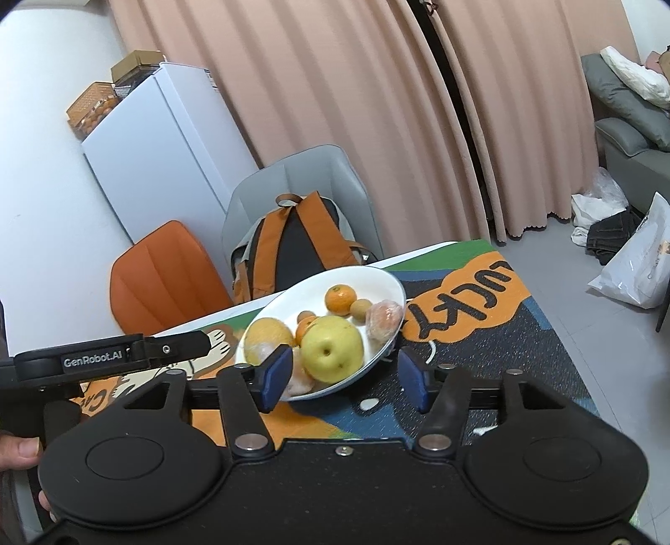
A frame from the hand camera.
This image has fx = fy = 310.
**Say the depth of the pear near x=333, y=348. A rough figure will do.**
Approximately 26 cm.

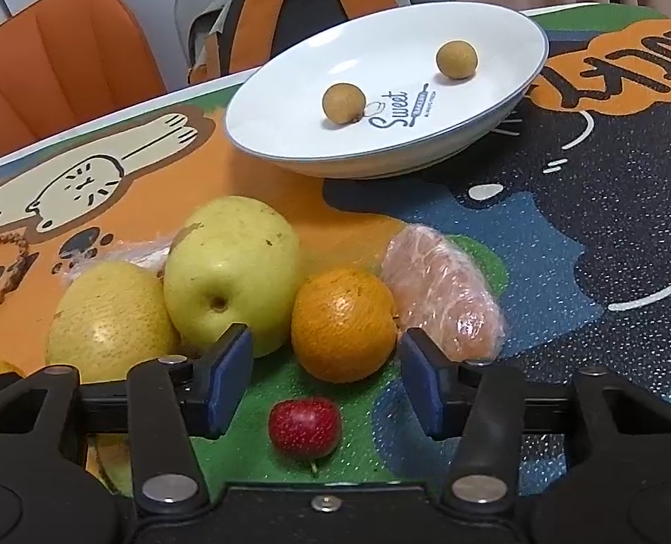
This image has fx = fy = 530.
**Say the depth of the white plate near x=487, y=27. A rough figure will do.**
Approximately 32 cm.

